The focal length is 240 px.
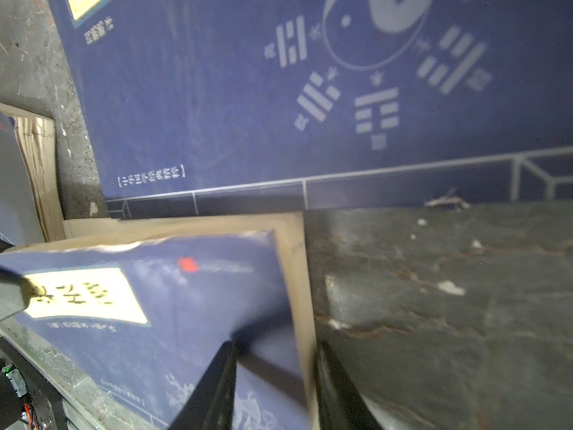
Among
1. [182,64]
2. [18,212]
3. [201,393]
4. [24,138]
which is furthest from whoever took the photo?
[18,212]

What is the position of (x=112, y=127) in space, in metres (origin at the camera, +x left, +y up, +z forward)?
(0.084, 0.039, 0.112)

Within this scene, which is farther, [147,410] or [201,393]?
[147,410]

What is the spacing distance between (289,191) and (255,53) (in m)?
0.04

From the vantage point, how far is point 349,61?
0.06 metres

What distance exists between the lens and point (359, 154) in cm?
6.8

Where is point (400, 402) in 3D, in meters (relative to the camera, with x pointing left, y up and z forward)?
(-0.039, -0.060, 0.084)

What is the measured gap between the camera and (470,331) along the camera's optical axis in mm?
71

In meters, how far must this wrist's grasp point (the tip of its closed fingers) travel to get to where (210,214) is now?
0.06

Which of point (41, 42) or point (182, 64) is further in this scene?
point (41, 42)

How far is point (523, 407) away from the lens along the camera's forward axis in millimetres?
69

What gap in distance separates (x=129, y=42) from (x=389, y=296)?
0.442 feet

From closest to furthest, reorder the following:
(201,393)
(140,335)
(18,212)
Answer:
(201,393) < (140,335) < (18,212)

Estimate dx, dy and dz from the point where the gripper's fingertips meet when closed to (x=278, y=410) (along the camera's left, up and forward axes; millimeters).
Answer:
(-2, -21, 0)

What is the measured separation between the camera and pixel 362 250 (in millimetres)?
80

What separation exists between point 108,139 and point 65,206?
0.315ft

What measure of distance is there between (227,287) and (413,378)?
67 mm

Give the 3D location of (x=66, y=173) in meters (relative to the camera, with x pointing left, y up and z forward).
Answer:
(0.153, 0.027, 0.159)

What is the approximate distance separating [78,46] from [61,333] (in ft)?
0.49

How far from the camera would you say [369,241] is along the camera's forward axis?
0.08 meters

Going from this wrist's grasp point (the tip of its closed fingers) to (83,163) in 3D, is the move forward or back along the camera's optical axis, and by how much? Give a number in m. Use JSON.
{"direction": "forward", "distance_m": 0.053}

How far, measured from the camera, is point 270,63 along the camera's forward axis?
7.3 centimetres

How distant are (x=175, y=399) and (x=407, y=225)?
0.14 m

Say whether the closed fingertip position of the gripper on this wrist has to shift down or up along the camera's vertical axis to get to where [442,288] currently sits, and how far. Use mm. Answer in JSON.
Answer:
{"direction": "up", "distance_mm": 31}

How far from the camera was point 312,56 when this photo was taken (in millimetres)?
67

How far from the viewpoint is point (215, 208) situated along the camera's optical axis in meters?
0.10
